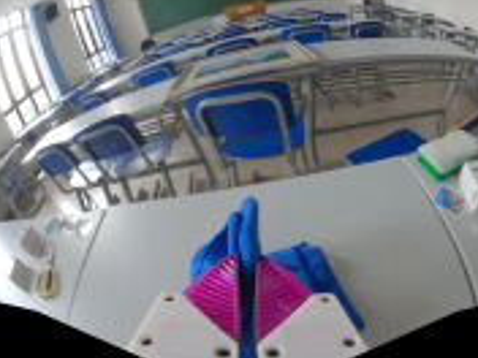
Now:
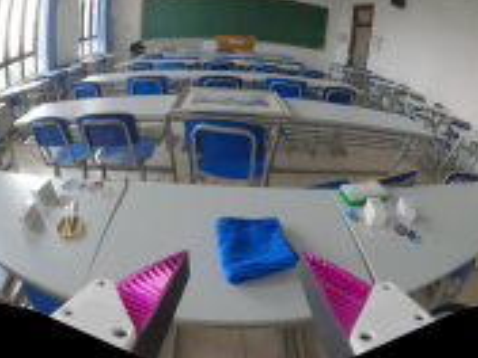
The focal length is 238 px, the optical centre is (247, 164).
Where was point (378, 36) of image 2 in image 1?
out of view
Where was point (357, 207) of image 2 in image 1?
[449, 182]
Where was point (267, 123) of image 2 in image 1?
[292, 77]
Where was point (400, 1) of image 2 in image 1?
out of view
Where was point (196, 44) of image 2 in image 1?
[206, 23]
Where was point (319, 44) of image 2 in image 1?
out of view
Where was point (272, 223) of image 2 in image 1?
[313, 258]
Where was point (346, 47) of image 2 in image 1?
out of view
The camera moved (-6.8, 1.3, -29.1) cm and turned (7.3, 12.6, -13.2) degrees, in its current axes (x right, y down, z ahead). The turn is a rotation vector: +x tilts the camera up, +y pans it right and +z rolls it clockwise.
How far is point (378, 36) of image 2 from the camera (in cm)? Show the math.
In image 1: out of view, so can't triangulate
Estimated depth ≈ 460.0 cm
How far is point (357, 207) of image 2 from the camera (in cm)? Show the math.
In image 1: (449, 182)
Lens distortion: too large to triangulate
Estimated depth ≈ 64.0 cm
